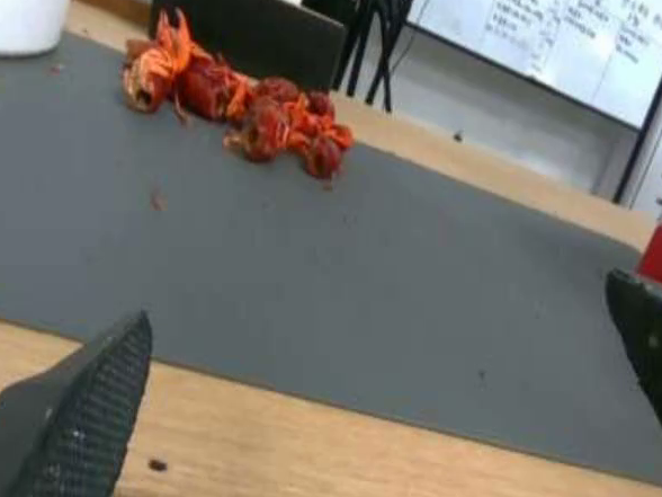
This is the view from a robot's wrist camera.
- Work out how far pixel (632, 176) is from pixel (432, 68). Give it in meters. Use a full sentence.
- distance from pixel (632, 176) to pixel (432, 68) is roughly 1.272 meters
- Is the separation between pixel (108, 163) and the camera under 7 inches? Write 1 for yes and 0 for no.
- 0
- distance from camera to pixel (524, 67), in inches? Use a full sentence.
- The camera is separated from pixel (524, 67) by 108.3 inches.
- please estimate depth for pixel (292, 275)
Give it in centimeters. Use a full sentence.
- From the lens, pixel (292, 275) is about 30.9 centimeters away.
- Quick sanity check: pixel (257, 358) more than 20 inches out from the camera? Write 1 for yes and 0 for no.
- 0
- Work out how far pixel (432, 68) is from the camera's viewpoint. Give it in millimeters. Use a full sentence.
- Seen from the camera, pixel (432, 68) lies at a depth of 2907 millimeters.
